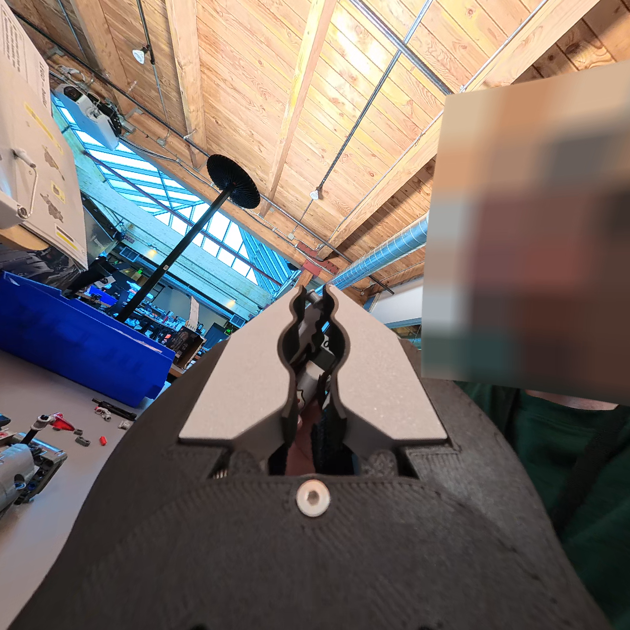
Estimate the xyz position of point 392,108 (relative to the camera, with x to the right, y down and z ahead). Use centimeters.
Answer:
(69.2, -185.0, 236.7)

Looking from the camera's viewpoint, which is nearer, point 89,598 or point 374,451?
point 89,598

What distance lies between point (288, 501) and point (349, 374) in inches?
1.52

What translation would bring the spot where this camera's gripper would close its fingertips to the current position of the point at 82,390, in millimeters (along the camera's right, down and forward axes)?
(-377, 138, 277)

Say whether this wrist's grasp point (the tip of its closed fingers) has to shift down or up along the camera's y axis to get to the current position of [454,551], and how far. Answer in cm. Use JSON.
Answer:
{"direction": "down", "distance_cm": 5.4}

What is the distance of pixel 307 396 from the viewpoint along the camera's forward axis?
0.25 meters

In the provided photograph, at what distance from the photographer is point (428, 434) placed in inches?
2.52

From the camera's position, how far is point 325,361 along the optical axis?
0.28 meters

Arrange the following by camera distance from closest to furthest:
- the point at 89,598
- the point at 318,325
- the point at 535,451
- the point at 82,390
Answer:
the point at 89,598 < the point at 318,325 < the point at 535,451 < the point at 82,390

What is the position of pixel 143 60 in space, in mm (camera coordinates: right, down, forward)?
(-1959, -2914, 3026)

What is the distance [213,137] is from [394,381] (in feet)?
16.09

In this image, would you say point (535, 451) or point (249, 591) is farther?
point (535, 451)

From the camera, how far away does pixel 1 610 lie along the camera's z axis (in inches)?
5.23

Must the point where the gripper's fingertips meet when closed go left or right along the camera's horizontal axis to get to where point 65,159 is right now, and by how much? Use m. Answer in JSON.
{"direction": "left", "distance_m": 0.335}

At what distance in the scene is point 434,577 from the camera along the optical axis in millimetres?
40

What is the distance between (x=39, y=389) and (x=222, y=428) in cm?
46.2

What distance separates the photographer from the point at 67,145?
0.37m

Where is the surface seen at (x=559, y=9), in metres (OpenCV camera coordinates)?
(1.241, -1.552, 1.340)

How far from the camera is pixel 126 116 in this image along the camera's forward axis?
3999 millimetres

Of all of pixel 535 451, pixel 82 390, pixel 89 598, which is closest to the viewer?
pixel 89 598

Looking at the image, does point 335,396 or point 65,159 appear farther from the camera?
point 65,159

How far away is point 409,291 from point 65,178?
12.727 ft

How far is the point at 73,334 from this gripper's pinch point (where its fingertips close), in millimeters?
497

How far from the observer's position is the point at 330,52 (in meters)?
2.23

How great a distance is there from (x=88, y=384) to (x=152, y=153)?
4975 mm

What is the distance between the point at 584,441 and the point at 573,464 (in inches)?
0.94

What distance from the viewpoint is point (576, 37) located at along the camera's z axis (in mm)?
1563
